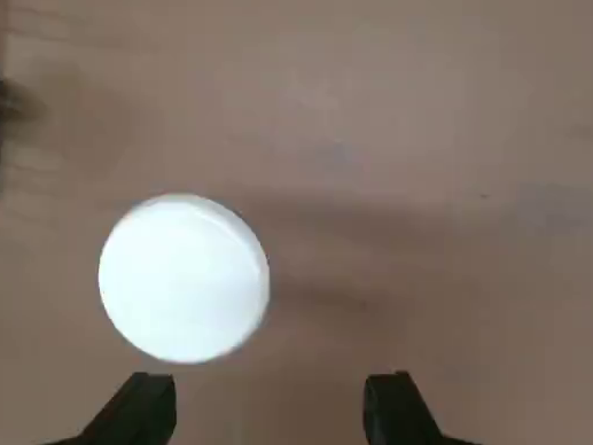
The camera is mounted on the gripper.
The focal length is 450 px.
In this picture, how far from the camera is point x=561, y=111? About 0.410 m.
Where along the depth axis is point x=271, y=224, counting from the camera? About 0.453 m.
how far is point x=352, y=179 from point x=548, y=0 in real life About 0.233 m.
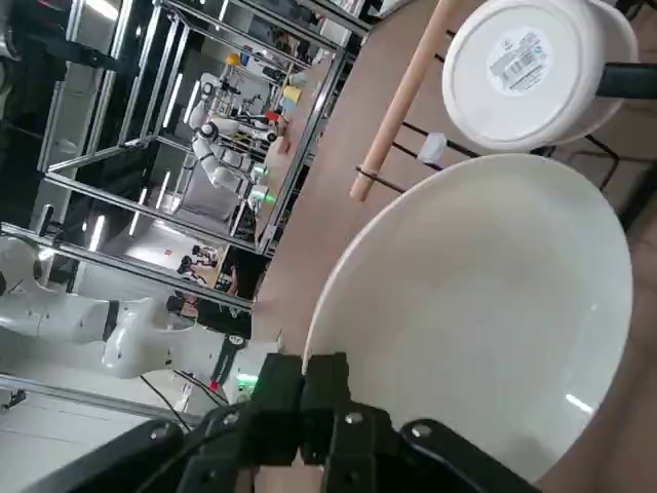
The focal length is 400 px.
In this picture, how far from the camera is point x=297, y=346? About 0.909 m.
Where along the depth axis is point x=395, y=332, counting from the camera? About 0.177 m.
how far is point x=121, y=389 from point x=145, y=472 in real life About 5.665 m.
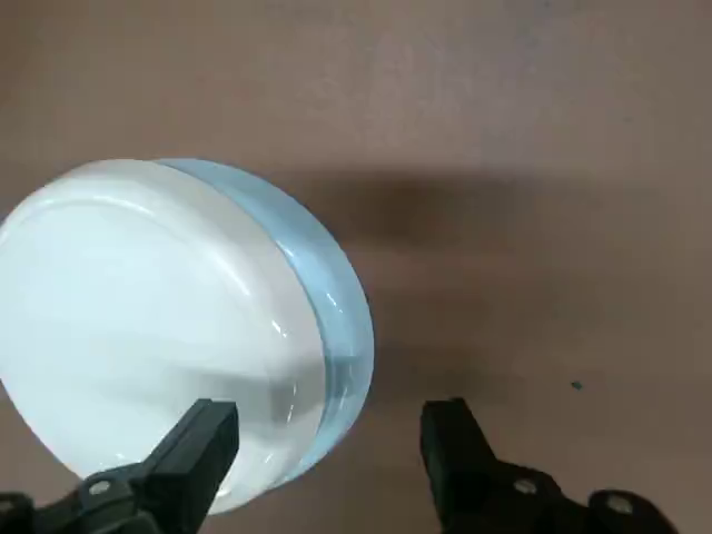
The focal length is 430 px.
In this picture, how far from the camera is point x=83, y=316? About 0.168 m.
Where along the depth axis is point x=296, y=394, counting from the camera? About 0.168 m.
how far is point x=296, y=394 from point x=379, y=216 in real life About 0.083 m.
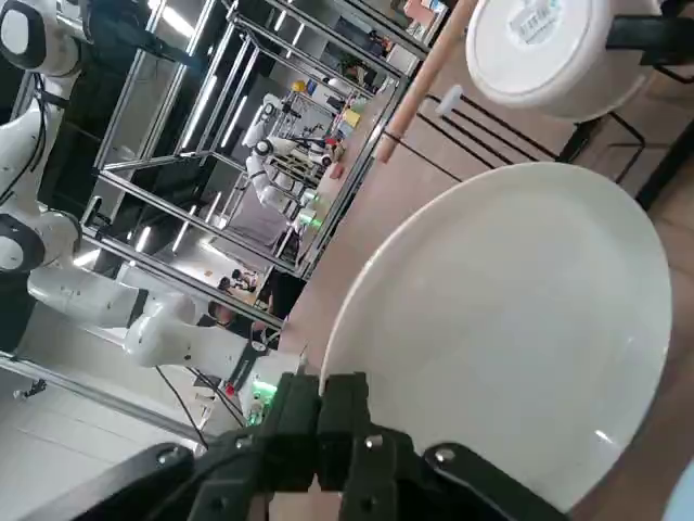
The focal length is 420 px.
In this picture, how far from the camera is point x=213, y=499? About 0.081 m.
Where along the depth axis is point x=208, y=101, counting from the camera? About 4.249 m.
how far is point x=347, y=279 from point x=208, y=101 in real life About 3.900 m.
